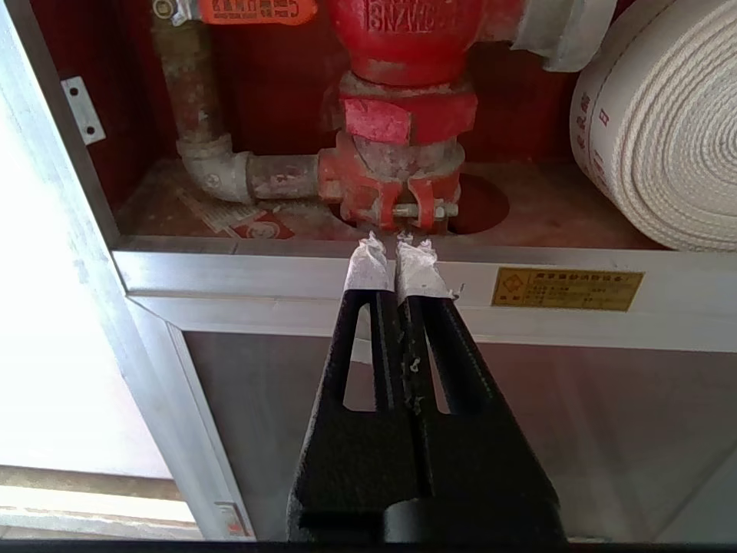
Seen from the camera, of the dark panel located at (x=586, y=429) and the small yellow label located at (x=566, y=289) the further one is the dark panel.
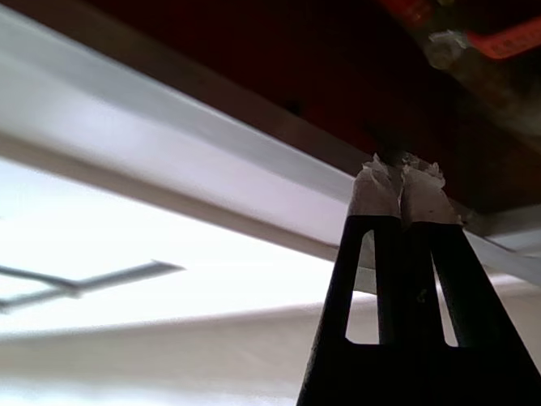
Seen from the camera, of the surface at (x=276, y=239) and the surface at (x=256, y=6) the further one is the surface at (x=276, y=239).
